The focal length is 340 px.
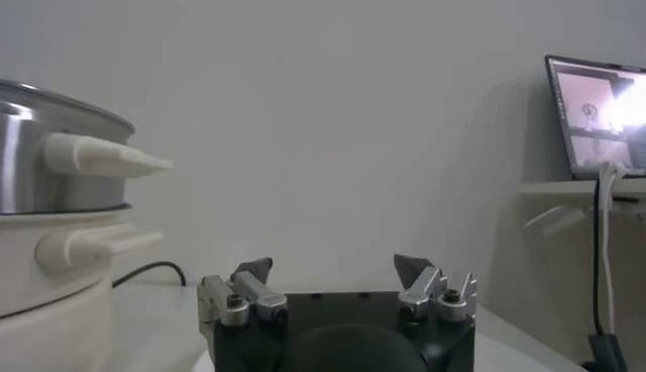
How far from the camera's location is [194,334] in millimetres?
401

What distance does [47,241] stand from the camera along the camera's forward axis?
0.21 meters

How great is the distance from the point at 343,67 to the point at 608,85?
535 mm

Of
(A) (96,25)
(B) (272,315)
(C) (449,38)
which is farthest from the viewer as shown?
(C) (449,38)

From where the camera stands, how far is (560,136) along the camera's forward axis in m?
0.61

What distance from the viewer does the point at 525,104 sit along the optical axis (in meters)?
0.70

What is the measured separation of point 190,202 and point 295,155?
0.21 meters

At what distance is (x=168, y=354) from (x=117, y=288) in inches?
10.47

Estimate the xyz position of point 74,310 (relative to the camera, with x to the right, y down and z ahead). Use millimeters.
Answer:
(-189, 90, 248)

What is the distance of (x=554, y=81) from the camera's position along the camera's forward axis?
0.65 m

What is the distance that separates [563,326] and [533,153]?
36.5cm

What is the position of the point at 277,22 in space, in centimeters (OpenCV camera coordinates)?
(-9.2, -31.0, 62.0)

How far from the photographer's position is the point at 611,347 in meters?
0.41

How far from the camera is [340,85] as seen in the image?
64.1 centimetres

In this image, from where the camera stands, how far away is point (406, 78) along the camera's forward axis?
26.00 inches

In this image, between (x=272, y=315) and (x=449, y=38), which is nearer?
(x=272, y=315)

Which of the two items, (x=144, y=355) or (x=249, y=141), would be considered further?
(x=249, y=141)

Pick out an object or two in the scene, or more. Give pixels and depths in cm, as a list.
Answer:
- steamer [55, 213]: 21.3 cm
